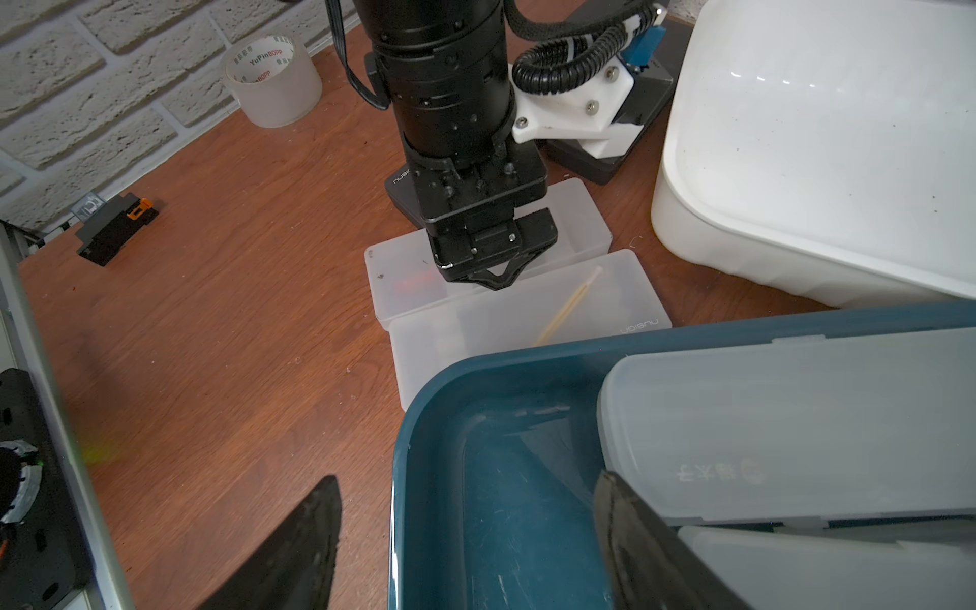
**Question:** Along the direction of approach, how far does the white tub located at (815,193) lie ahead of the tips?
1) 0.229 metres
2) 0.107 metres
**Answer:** 1

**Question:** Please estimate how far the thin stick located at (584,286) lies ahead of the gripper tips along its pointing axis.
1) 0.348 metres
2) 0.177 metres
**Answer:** 2

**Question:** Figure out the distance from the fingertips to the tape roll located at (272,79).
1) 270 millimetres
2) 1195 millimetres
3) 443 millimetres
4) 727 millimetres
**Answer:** 3

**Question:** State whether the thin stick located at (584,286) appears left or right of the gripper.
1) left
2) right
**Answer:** 2

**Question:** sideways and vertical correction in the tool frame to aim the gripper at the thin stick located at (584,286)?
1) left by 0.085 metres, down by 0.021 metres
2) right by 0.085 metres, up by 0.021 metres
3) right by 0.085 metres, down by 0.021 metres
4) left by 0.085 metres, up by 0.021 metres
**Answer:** 3

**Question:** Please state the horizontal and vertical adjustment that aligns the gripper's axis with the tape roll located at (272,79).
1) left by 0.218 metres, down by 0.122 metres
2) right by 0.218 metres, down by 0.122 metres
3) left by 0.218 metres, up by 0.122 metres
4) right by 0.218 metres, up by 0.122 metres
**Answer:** 3

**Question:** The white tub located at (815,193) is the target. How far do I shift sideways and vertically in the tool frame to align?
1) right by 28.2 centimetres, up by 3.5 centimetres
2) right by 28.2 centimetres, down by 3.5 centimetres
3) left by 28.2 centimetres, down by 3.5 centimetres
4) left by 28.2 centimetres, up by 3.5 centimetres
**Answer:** 1

